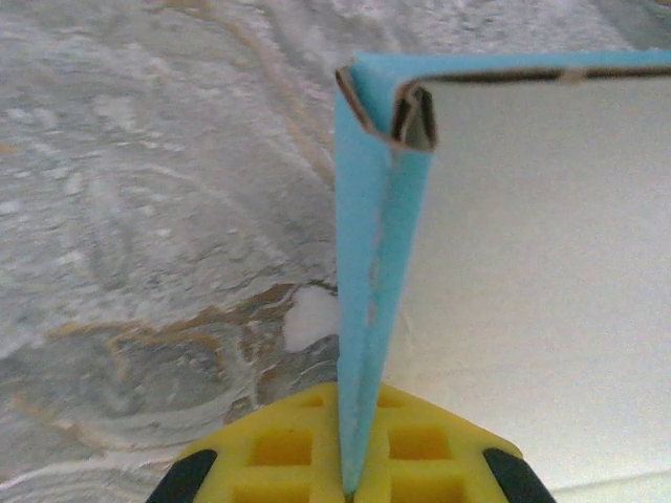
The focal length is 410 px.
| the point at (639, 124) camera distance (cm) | 12.7 |
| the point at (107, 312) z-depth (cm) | 10.6 |
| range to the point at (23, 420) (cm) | 10.3 |
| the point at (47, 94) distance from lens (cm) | 10.0 |
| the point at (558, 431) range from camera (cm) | 13.6 |
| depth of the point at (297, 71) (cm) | 11.3 |
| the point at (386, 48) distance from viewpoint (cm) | 11.8 |
